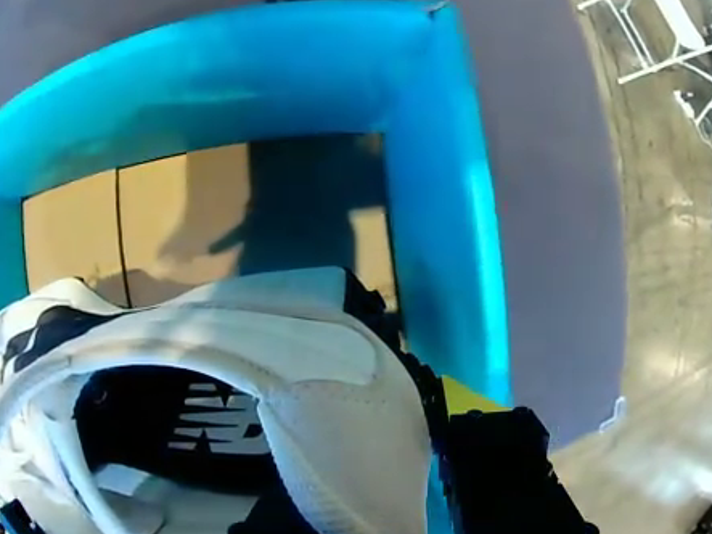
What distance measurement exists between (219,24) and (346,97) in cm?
8.7

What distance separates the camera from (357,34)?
10.5 centimetres

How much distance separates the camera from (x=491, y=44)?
23.5 centimetres

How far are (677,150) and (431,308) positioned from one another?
1929 mm

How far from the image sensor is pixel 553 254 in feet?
0.835

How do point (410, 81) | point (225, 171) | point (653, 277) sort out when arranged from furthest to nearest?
1. point (653, 277)
2. point (225, 171)
3. point (410, 81)

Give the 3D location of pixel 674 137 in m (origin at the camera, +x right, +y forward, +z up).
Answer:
(1.608, 1.071, 0.662)

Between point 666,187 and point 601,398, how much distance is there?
154.9cm

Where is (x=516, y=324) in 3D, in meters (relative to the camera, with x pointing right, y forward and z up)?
(0.131, 0.256, -0.049)

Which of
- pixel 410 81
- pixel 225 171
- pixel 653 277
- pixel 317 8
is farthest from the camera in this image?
pixel 653 277

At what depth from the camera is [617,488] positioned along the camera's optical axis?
4.069 feet

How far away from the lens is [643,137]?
1053 millimetres

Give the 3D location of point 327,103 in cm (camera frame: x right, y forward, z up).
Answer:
(-1.9, 17.1, 8.9)

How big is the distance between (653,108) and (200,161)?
1.884 metres

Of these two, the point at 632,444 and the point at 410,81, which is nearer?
the point at 410,81

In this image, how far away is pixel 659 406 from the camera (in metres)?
1.210

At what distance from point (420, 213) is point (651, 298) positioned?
1.643m

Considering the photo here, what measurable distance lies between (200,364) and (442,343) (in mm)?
114

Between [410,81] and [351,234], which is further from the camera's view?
[351,234]

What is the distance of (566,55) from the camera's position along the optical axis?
0.241 meters

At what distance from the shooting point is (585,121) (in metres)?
0.248

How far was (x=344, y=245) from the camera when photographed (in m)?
0.235

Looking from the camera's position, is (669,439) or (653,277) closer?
(653,277)
